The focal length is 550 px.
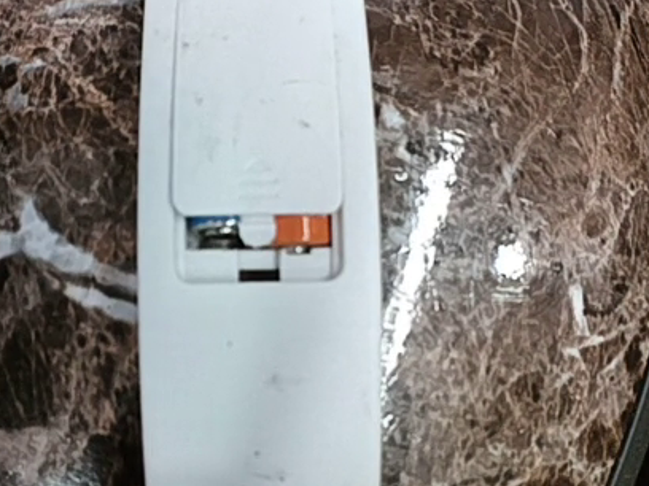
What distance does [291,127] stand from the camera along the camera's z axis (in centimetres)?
7.7

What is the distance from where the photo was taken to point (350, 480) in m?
0.07

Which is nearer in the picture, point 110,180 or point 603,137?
point 110,180

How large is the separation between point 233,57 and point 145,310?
0.128ft

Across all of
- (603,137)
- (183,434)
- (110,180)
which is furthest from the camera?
(603,137)

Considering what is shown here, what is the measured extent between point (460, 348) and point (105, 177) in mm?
75

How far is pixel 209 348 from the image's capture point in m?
0.07

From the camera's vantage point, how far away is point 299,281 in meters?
0.08

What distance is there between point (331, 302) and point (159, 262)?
2.5cm

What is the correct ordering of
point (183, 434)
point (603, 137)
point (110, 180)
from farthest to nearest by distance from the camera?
point (603, 137), point (110, 180), point (183, 434)

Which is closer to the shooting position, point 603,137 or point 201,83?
point 201,83

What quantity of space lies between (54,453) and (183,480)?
0.109 ft

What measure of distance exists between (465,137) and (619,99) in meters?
0.05

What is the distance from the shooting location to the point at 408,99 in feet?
0.35

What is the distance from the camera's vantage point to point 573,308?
0.11 m

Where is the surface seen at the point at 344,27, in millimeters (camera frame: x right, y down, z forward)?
(4, -33, 81)

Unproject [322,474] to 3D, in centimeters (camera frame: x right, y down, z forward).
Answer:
(0.0, 3.3, 7.4)

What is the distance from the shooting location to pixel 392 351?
0.10m

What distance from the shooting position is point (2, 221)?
88mm

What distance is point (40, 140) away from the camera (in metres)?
0.09

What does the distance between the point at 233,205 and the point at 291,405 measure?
1.15 inches

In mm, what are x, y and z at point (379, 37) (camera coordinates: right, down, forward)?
(12, -42, 106)
